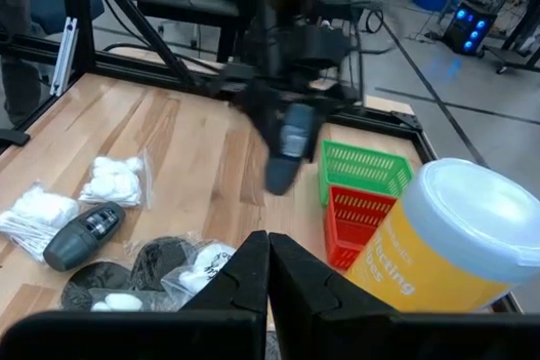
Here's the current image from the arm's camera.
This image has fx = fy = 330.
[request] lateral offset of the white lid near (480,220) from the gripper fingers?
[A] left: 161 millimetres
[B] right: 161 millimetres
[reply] B
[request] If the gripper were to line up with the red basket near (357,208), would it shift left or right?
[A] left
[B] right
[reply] B
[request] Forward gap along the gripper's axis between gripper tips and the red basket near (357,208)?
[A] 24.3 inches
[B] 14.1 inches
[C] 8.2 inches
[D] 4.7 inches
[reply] B
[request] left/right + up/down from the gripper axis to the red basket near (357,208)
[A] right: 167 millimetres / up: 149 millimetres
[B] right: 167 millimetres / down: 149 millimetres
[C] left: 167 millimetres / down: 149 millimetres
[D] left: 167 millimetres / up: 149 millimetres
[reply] B
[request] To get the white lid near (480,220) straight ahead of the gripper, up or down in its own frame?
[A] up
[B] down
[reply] B
